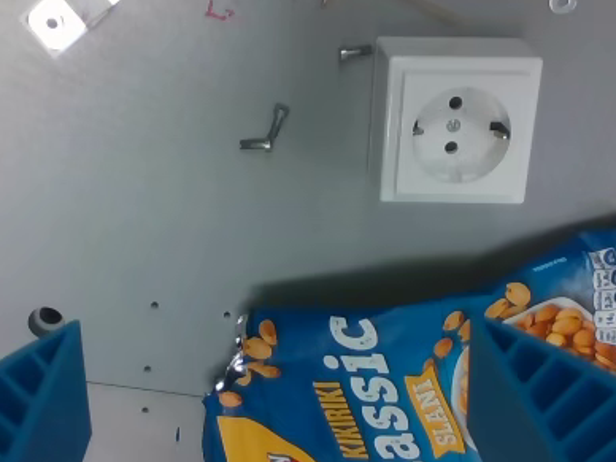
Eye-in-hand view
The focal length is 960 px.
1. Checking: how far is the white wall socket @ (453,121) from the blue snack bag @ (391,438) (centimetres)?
15.6
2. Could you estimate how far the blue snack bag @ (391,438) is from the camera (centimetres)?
46.2
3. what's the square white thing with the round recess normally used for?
it's used for plugging in electrical devices to get power.
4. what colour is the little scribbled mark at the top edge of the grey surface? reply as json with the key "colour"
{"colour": "red"}
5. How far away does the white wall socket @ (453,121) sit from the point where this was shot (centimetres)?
41.3
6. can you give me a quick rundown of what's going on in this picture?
a blue snack bag and a white socket are lying on a grey surface dotted with small holes, with a few small metal pieces scattered nearby. the blue tips of a gripper show at the lower left and lower right.
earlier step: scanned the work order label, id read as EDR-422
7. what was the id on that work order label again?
the work order id was EDR-422.
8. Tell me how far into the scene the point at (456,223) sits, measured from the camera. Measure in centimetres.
46.4
